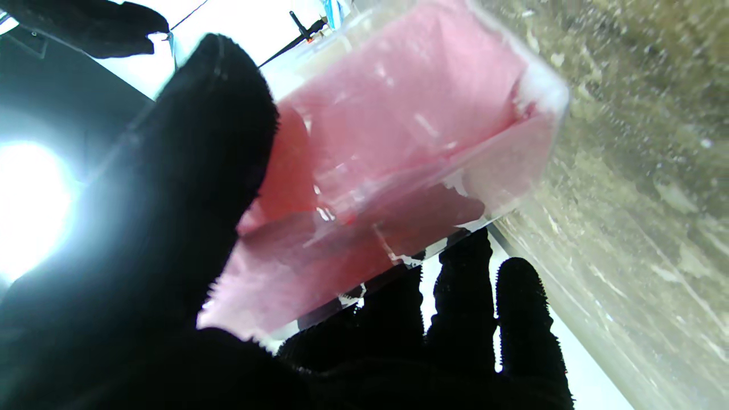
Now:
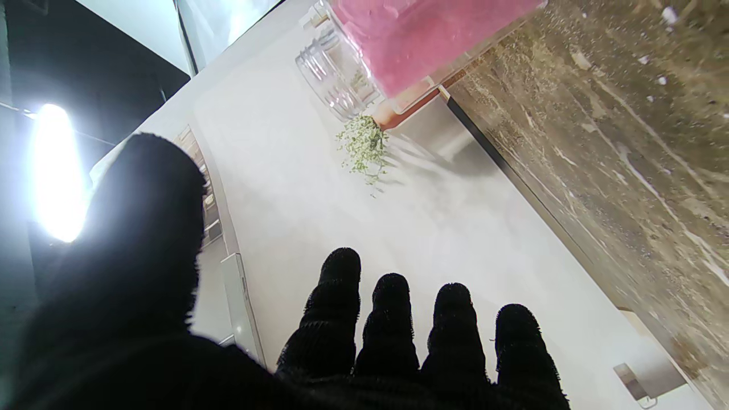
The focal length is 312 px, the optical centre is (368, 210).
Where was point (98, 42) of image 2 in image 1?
[94, 85]
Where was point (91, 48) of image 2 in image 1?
[86, 91]
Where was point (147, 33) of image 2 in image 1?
[145, 79]
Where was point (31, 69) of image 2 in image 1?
[18, 109]
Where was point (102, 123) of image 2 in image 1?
[85, 164]
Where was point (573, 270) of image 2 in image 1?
[596, 380]
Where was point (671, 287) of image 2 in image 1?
out of view
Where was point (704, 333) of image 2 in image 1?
out of view
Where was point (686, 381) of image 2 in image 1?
out of view
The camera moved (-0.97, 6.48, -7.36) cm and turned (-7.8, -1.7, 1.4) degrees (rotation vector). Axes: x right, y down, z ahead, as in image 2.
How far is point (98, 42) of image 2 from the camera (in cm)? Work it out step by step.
In image 1: (94, 85)
Lens distortion: small
Corrected for the turn = (94, 85) rotated by (7.8, 1.7, -1.4) degrees = (89, 44)
Disparity in x = 89 - 98 = -9 px, too small to triangulate
Depth by eye ≈ 262.2 cm
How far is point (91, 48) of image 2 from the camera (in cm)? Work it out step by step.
In image 1: (86, 91)
Lens distortion: small
Corrected for the turn = (86, 91) rotated by (7.8, 1.7, -1.4) degrees = (82, 51)
Disparity in x = 82 - 91 = -9 px, too small to triangulate
Depth by eye ≈ 256.3 cm
